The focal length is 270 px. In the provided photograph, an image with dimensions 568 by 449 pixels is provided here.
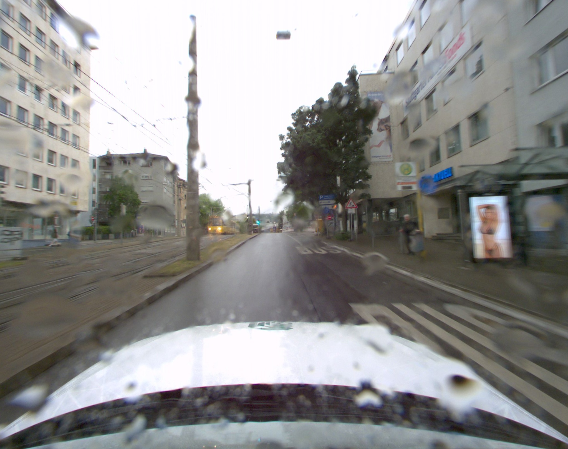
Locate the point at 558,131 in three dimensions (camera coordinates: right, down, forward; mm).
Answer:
(9619, -3253, 10114)

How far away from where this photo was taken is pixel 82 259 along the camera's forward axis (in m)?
11.3

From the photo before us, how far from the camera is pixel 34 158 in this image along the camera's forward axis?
2291 centimetres

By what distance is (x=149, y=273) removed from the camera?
7242 mm

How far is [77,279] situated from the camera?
6931 millimetres

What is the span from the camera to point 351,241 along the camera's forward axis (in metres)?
17.2

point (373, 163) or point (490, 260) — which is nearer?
point (490, 260)

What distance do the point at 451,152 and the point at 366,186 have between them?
6.34 m

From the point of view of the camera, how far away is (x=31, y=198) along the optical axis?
22.6 metres

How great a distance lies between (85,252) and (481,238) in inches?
695

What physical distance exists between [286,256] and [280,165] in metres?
10.7

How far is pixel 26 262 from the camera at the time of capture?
35.4 feet

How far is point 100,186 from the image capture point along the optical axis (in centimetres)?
5463

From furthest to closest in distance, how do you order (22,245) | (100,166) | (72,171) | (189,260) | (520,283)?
(100,166)
(72,171)
(22,245)
(189,260)
(520,283)

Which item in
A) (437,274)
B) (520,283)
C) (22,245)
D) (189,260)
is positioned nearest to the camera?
(520,283)

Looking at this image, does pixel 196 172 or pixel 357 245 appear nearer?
pixel 196 172

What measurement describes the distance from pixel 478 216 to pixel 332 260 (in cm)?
462

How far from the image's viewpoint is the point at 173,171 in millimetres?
68934

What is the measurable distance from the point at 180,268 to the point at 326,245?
10.6 metres

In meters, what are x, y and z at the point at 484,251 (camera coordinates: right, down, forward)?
(5.41, 0.72, 7.72)

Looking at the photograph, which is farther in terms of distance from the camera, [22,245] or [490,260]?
[22,245]

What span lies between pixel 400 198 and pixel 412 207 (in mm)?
2450

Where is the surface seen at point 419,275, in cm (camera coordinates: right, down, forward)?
(347, 130, 722)
